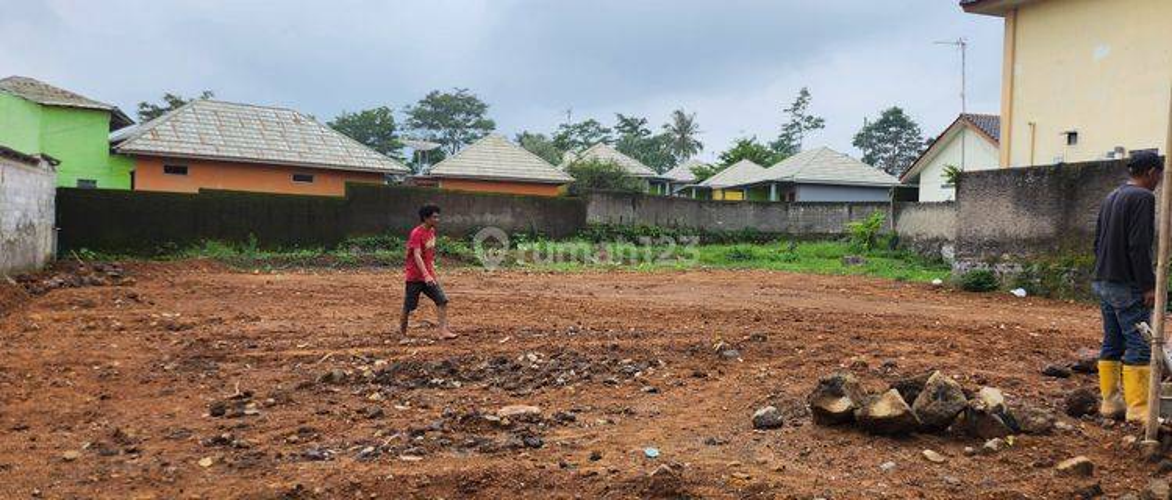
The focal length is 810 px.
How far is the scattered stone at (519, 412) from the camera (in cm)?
496.1
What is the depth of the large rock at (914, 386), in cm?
482.2
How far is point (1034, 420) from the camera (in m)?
4.441
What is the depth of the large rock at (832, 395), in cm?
453.5
